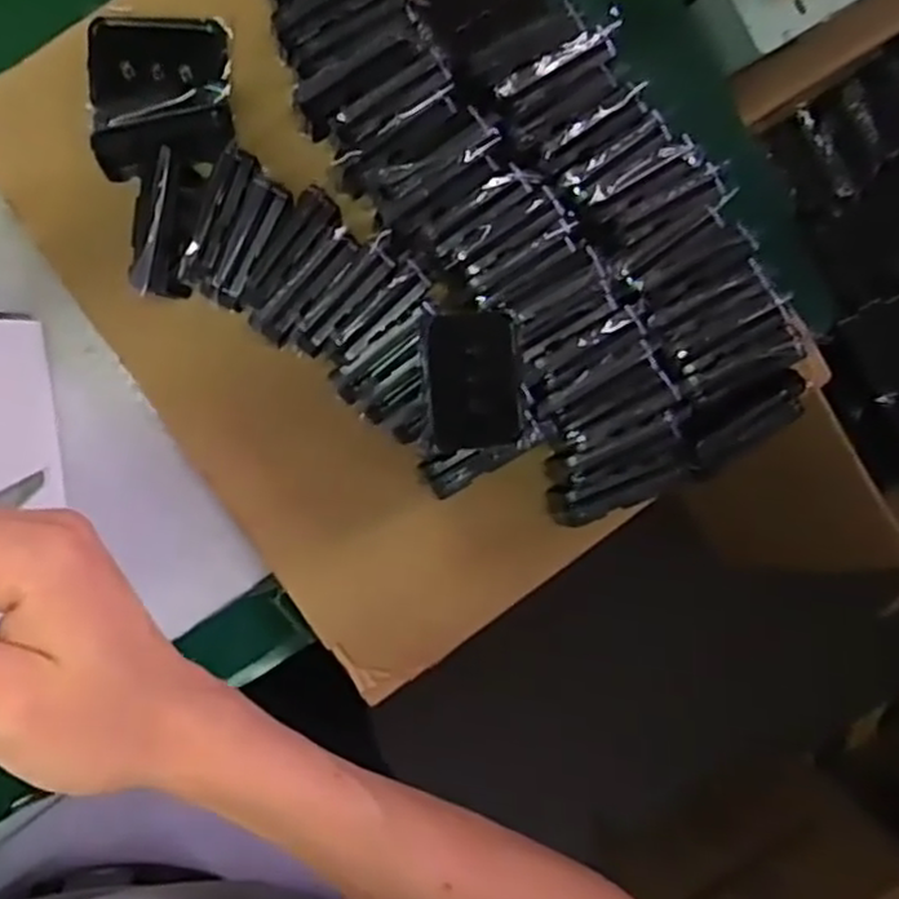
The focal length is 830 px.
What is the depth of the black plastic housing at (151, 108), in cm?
52.0
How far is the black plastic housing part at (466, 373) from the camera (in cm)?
52.4
